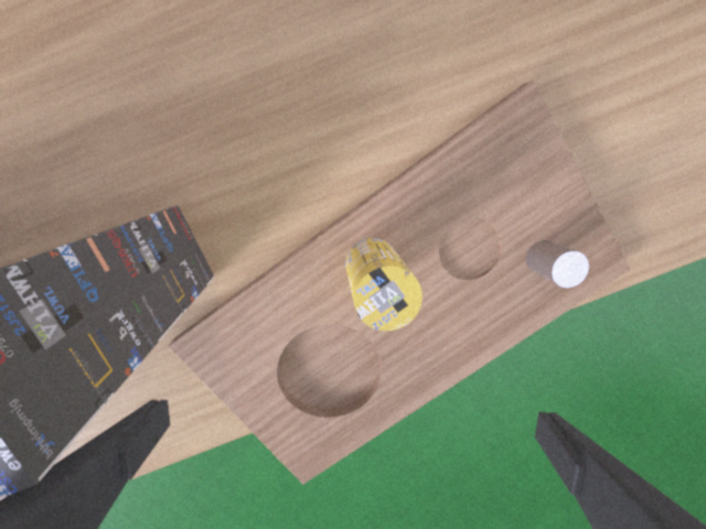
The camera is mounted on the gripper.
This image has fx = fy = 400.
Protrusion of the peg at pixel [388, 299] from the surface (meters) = 0.047
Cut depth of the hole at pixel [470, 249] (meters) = 0.003
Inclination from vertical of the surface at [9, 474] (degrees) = 90
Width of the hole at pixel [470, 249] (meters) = 0.030
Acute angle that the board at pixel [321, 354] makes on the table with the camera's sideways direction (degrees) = 36
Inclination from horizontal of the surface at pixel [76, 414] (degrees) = 90
